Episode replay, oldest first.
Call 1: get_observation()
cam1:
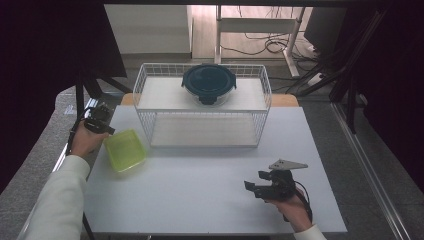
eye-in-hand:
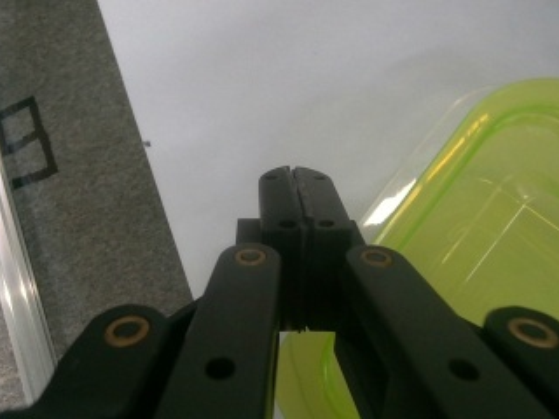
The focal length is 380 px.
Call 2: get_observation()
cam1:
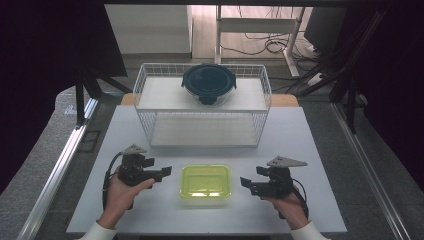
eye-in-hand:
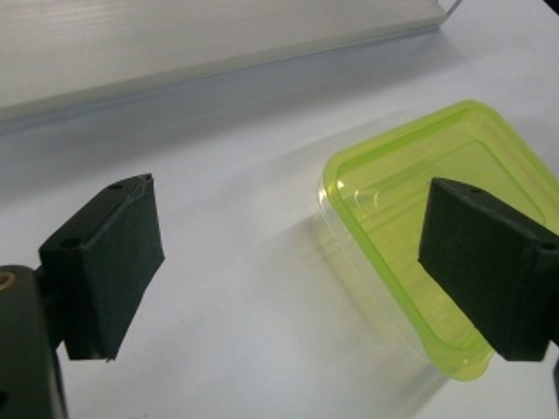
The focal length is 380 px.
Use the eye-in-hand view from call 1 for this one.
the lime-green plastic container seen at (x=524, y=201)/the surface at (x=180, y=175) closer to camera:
lime-green plastic container seen at (x=524, y=201)
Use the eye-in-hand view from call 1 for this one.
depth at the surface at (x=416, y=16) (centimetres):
15.3
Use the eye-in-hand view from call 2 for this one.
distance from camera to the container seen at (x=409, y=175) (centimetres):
25.7
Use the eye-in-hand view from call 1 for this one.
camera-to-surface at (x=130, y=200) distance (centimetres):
86.1
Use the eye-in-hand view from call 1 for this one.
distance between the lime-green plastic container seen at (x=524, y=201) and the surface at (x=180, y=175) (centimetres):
12.6
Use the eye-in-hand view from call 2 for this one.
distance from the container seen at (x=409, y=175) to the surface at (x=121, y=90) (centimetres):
18.8
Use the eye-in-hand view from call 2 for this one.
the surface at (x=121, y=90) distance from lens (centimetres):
21.0
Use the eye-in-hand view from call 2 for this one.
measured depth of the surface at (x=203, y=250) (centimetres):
19.4
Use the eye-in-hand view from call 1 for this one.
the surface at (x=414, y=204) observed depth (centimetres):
13.7
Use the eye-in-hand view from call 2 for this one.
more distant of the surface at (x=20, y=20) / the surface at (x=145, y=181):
surface at (x=20, y=20)
